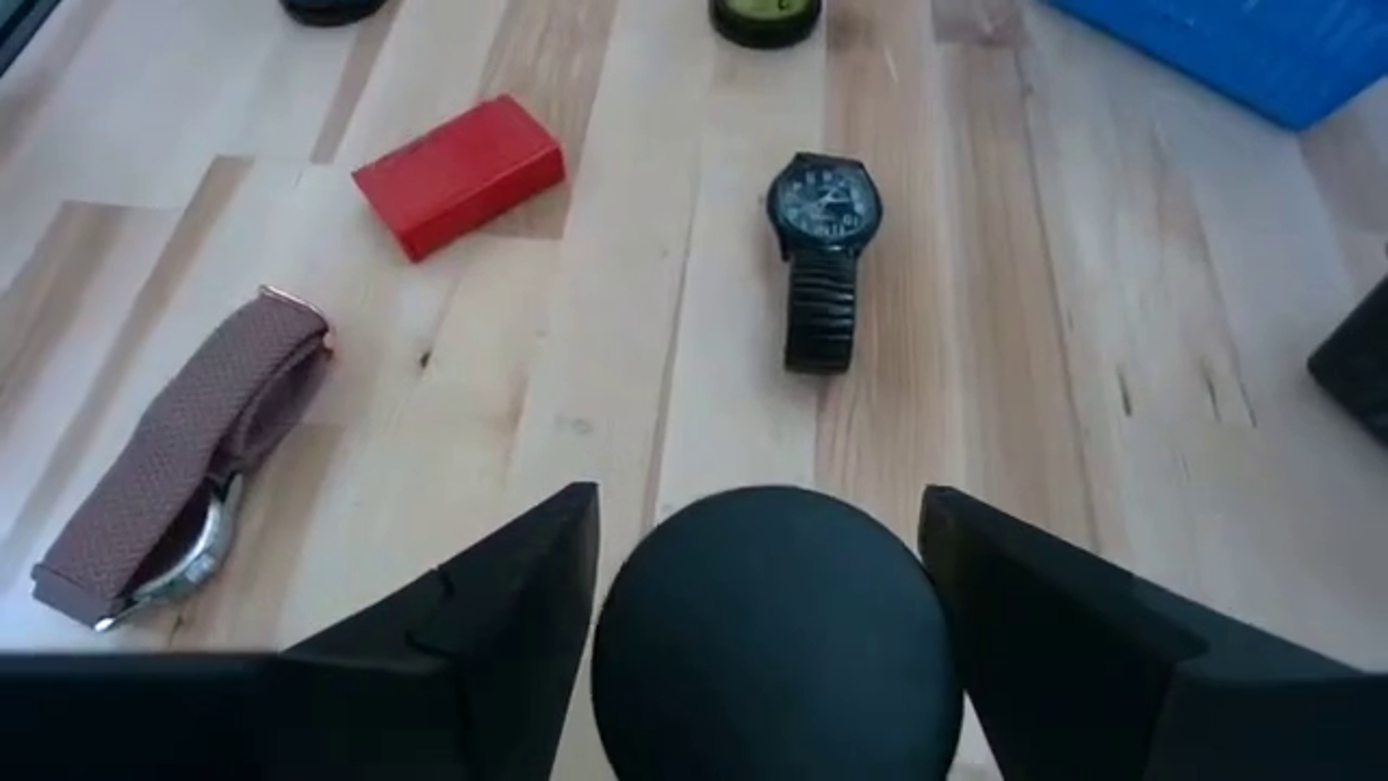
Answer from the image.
I need the length of the red block. Report lengths in cm. Use a full sentence.
The length of the red block is about 6.2 centimeters.
The red block — how wide is it in reality, in cm? Use a full sentence.
For the red block, the width is 3.7 centimeters.
the red block vs the brown-strapped watch located at (187, 454), which is further away
Use a full sentence.
When the red block and the brown-strapped watch located at (187, 454) are compared by camera distance, the farther is the red block.
Depth estimate for the black watch located at (825, 257), please. Report lengths in cm. Use a full sentence.
The black watch located at (825, 257) is at a depth of 21.3 centimeters.
